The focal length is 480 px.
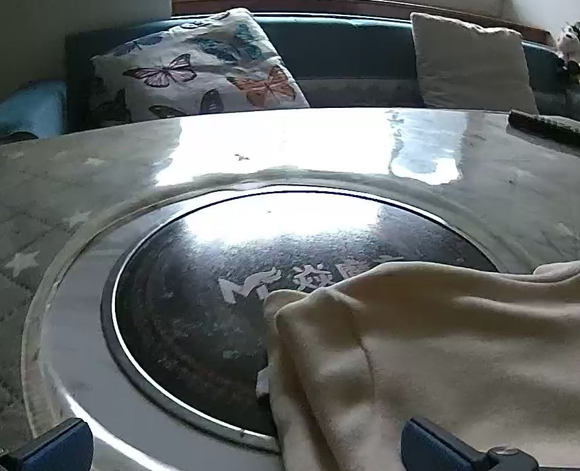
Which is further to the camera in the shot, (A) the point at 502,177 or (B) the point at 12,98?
(B) the point at 12,98

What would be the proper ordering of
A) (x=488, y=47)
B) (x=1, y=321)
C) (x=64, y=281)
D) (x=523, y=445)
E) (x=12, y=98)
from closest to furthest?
(x=523, y=445) → (x=1, y=321) → (x=64, y=281) → (x=12, y=98) → (x=488, y=47)

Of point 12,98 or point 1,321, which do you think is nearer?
point 1,321

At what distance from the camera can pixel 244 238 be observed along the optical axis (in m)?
0.310

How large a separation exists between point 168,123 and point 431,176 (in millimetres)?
296

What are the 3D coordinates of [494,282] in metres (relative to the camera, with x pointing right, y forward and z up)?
(0.100, 0.220, -0.020)

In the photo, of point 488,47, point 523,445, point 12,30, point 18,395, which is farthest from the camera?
point 488,47

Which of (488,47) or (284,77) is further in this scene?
(488,47)

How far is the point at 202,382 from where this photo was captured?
7.98 inches

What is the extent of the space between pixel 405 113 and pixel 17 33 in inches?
66.57

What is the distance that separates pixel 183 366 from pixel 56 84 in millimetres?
1602

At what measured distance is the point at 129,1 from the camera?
66.32 inches

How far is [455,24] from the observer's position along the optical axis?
6.055ft

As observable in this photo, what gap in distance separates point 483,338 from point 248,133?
36.0cm

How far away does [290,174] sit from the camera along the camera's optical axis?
0.401m

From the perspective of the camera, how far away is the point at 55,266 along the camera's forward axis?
27.4cm

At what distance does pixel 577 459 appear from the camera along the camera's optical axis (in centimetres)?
14.2

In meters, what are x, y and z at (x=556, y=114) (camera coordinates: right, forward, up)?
(1.325, 2.105, 0.643)

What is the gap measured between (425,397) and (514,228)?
0.214 meters

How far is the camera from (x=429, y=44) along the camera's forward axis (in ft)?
6.130

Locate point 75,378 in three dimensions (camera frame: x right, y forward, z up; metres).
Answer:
(-0.098, 0.199, -0.064)

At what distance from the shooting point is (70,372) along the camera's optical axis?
7.94 inches

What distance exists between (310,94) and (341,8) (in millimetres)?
719
